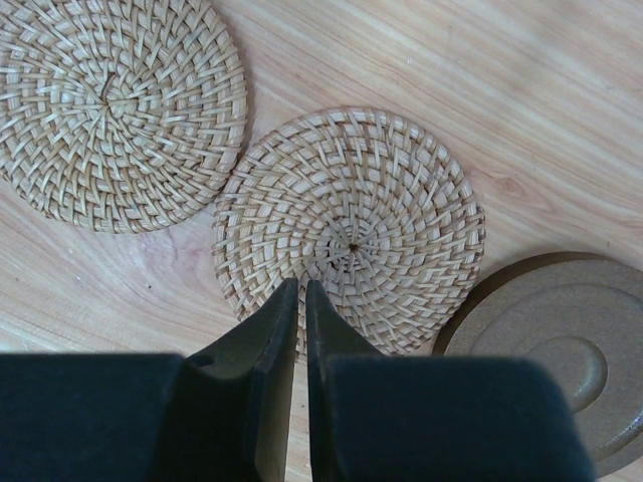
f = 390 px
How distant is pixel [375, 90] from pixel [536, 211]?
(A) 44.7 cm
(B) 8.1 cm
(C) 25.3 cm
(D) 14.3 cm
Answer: B
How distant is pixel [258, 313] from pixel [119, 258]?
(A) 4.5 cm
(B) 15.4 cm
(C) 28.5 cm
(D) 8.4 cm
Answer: D
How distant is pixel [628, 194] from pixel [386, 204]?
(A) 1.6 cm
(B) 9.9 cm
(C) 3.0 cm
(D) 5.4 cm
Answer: B
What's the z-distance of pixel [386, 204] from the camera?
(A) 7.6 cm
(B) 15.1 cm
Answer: B
